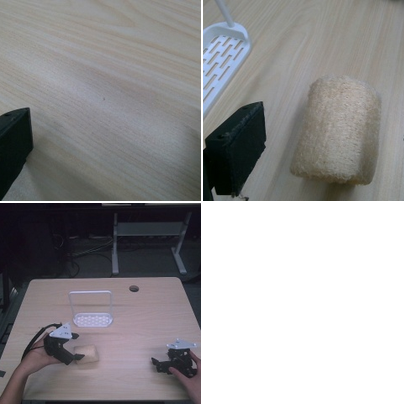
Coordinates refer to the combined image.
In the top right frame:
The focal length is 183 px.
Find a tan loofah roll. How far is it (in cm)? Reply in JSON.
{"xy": [337, 129], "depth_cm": 12.2}
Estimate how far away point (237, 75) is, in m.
0.215
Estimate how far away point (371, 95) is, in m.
0.139
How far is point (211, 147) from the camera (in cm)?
6.2
